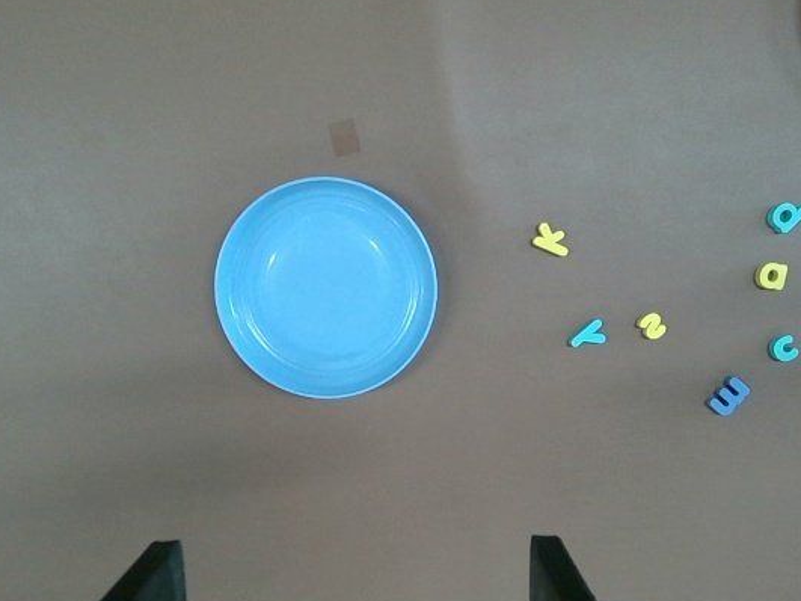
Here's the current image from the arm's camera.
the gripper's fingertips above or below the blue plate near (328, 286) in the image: Below
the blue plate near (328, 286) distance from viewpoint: 53.6 cm
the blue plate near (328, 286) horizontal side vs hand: Left
